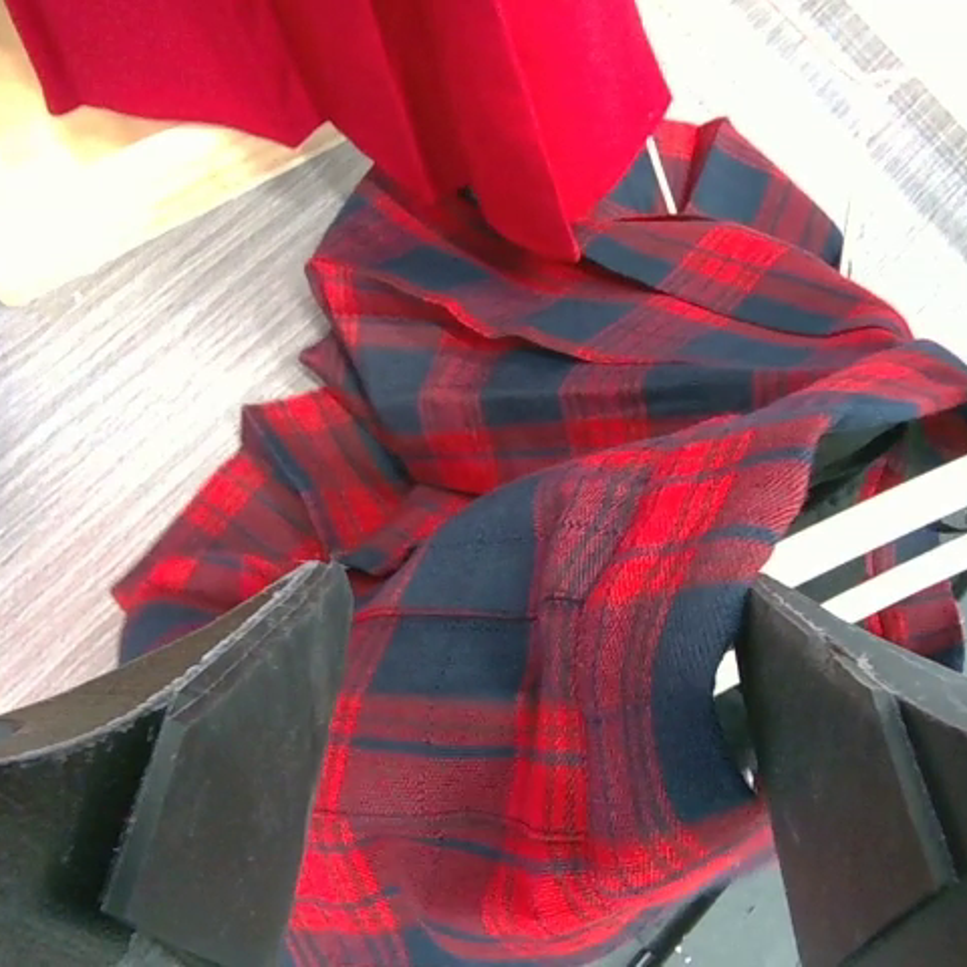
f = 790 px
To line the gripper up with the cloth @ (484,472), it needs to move 0.028m to the left.
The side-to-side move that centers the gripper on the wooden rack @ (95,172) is 0.224m to the left.
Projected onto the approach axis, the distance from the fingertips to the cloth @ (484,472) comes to 0.155m.
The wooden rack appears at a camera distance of 0.390m.
